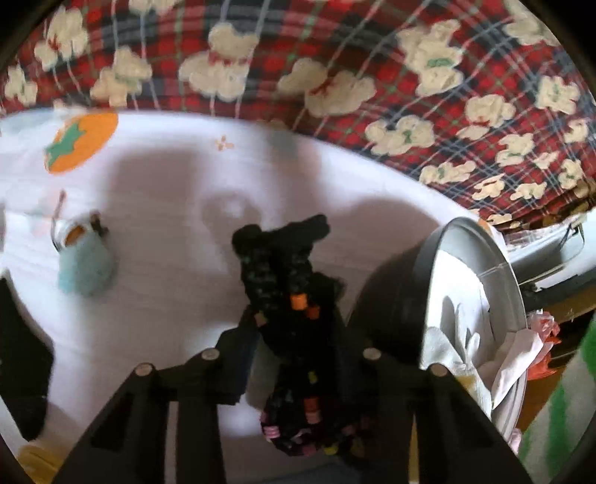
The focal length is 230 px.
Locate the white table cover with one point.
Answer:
(168, 305)

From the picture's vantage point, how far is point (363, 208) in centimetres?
20.1

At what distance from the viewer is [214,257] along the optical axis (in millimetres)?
138

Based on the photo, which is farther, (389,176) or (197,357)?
(389,176)

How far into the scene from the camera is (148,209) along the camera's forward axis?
0.133 metres

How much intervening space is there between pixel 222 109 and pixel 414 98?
173 mm

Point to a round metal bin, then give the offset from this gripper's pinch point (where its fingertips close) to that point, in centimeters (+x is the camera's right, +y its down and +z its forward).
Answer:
(469,298), offset (21.5, 1.8, 7.8)

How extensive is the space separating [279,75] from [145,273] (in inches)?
6.74

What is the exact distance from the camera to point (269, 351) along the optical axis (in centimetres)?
12.9

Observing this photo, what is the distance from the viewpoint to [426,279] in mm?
102

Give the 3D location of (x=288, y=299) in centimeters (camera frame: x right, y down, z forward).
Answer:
(-0.1, 1.9, 9.5)

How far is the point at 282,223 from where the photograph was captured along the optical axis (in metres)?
0.165

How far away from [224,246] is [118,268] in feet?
0.241

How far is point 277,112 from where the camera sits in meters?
0.179

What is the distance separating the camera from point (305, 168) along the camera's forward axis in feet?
0.636

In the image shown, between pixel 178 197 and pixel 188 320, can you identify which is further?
pixel 178 197

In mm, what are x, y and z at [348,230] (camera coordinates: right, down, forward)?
(47, -20, 184)

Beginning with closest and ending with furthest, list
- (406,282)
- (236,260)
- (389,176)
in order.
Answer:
(406,282) < (236,260) < (389,176)

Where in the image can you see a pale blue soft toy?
[86,264]

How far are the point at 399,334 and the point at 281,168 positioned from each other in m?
0.155
